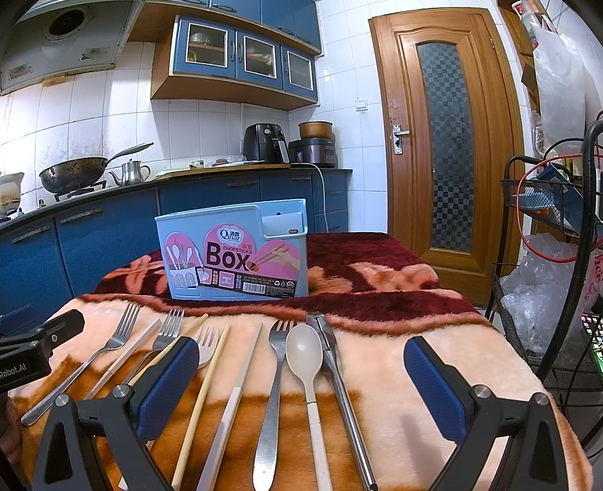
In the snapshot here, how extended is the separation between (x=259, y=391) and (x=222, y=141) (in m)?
1.566

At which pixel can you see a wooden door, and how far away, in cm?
(445, 147), 114.7 cm

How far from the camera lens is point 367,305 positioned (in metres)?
0.250

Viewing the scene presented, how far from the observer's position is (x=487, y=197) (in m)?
1.073

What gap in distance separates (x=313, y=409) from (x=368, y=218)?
1.596 metres

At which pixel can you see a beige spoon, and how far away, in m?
(306, 355), 0.172 m

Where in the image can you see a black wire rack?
[563, 269]

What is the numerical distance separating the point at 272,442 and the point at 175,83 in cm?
138.6

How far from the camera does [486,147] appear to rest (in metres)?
1.005

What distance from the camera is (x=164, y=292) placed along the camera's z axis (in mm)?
341

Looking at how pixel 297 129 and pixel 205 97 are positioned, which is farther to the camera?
pixel 297 129

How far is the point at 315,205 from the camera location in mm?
1408

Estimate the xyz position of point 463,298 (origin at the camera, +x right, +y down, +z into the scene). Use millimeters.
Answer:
(189, 58, 241)

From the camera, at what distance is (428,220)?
4.278 ft

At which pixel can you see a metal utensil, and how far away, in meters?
[340, 383], 0.140 meters

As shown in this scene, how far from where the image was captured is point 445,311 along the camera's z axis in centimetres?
22.0

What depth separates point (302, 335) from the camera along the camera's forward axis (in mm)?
190

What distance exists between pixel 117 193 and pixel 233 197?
1.579ft

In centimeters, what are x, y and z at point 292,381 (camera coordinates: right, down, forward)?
(-0.6, 9.4, 15.5)

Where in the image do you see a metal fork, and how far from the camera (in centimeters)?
(273,391), 14.5 centimeters

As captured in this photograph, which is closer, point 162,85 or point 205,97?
point 162,85

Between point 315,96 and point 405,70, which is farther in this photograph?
point 315,96
